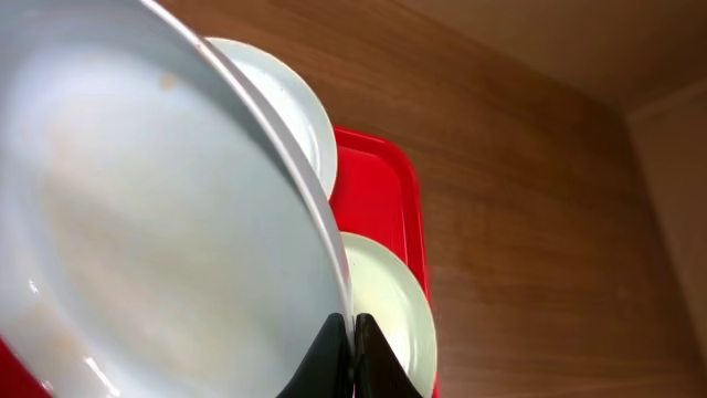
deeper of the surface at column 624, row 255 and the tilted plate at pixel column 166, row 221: The surface at column 624, row 255
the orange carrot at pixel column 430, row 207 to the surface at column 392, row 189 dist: Not in view
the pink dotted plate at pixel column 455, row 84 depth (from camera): Pink dotted plate not visible
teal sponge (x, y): No teal sponge visible
